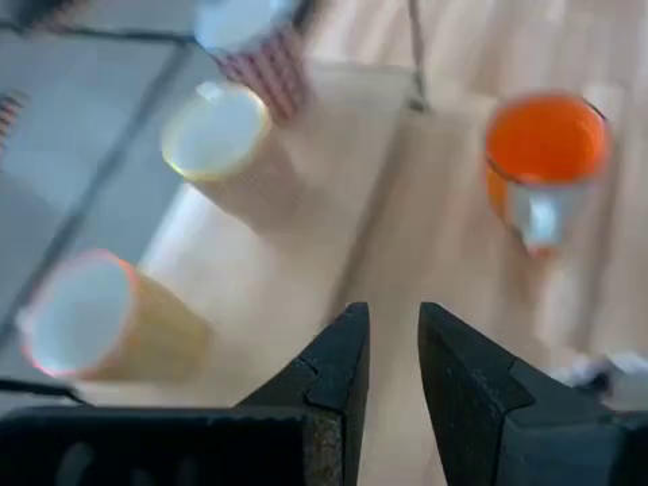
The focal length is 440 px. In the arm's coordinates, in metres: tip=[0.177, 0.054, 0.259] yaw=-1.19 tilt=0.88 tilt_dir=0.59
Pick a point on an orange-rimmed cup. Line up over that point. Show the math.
Orange-rimmed cup: at (547, 134)
Where the gripper would land: (458, 433)
Error right in the image ≈ 0.095 m
Error up in the image ≈ 0.209 m
Image right, in the arm's axes = (cos(yaw), sin(yaw)) = (cos(-1.19), sin(-1.19)) = (0.372, -0.928)
Image up, in the arm's axes = (-sin(yaw), cos(yaw)) = (0.928, 0.372)
Move = error right * image right + error up * image up = 0.095 * (0.372, -0.928) + 0.209 * (0.928, 0.372) = (0.229, -0.010) m
New position = tip + move = (0.177, 0.054) + (0.229, -0.010) = (0.406, 0.044) m
Distance to move = sqrt(0.229^2 + (-0.010)^2) = 0.229 m
Lined up before the move (within 0.02 m)? 0.229 >= 0.02, so no
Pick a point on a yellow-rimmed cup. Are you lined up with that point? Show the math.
Yellow-rimmed cup: at (223, 149)
Where the gripper would land: (458, 433)
Error right in the image ≈ -0.146 m
Error up in the image ≈ 0.185 m
Image right, in the arm's axes = (cos(yaw), sin(yaw)) = (cos(-1.19), sin(-1.19)) = (0.372, -0.928)
Image up, in the arm's axes = (-sin(yaw), cos(yaw)) = (0.928, 0.372)
Move = error right * image right + error up * image up = -0.146 * (0.372, -0.928) + 0.185 * (0.928, 0.372) = (0.117, 0.204) m
New position = tip + move = (0.177, 0.054) + (0.117, 0.204) = (0.294, 0.258) m
Distance to move = sqrt(0.117^2 + 0.204^2) = 0.235 m
Lined up (within 0.02 m)? 0.235 >= 0.02, so no
